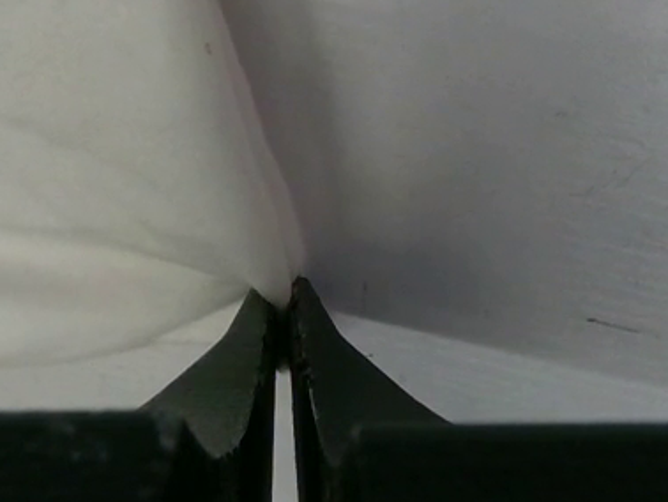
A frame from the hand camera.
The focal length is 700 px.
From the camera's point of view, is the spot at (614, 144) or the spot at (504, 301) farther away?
The spot at (504, 301)
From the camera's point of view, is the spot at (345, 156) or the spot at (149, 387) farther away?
The spot at (149, 387)
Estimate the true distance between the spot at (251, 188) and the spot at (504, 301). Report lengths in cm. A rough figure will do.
5 cm
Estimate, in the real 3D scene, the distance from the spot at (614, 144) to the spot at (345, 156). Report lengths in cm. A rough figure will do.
4 cm
